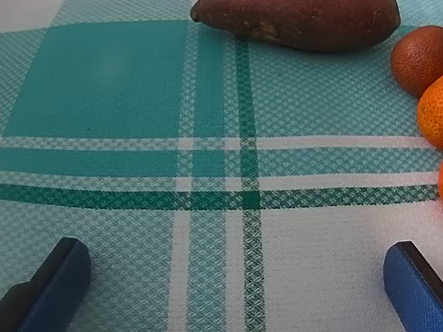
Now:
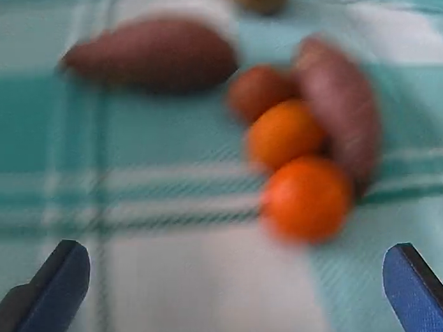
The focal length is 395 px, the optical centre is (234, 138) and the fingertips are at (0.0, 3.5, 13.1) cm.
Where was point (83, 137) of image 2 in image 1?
[221, 96]
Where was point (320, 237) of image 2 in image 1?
out of view
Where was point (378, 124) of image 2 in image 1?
out of view
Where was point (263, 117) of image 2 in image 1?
[437, 83]
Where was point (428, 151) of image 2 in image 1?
out of view
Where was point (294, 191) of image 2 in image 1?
out of view
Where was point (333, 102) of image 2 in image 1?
out of view
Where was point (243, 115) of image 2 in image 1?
[412, 80]
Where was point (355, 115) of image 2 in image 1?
out of view
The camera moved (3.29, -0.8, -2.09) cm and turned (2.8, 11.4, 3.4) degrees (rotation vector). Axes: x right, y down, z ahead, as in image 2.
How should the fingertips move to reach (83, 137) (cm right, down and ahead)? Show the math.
In image 1: (221, 96)
Lens distortion: too large to triangulate
Depth ≈ 17.0 cm
Right of the camera ≈ -6.8 cm
Down from the camera ≈ 0.0 cm
From the fingertips = (right, down, depth) − fingertips = (-6.8, 0.0, 17.0) − (0.0, 3.5, 13.1) = (-6.8, -3.5, 3.9) cm
Between the fingers? no
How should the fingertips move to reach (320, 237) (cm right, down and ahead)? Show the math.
In image 1: out of view, so can't triangulate
Depth ≈ 14.0 cm
Right of the camera ≈ 3.2 cm
Down from the camera ≈ 3.7 cm
From the fingertips = (right, down, depth) − fingertips = (3.2, 3.7, 14.0) − (0.0, 3.5, 13.1) = (3.2, 0.2, 0.9) cm
Between the fingers? maybe
